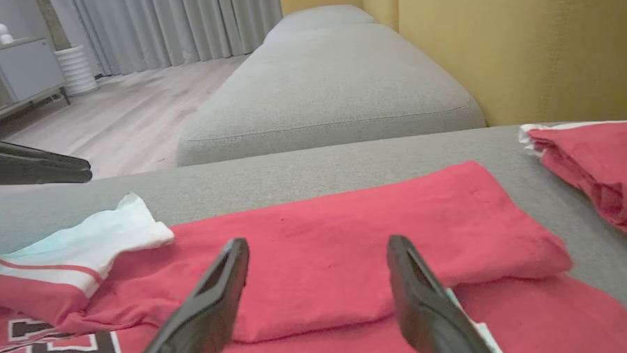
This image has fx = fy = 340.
1. Guess how far pixel (x=610, y=183) is from the lens. Answer in centimetres.
19.0 cm
2. Let me know whether pixel (x=107, y=93) is farther from the camera than 700 cm. Answer yes or no.
No
3. Compute the depth of pixel (x=77, y=204) in camera coordinates. Answer in centimetres.
34.0 cm
4. How far is pixel (x=67, y=123) from where the picture was taken, in centimetres?
219.0 cm
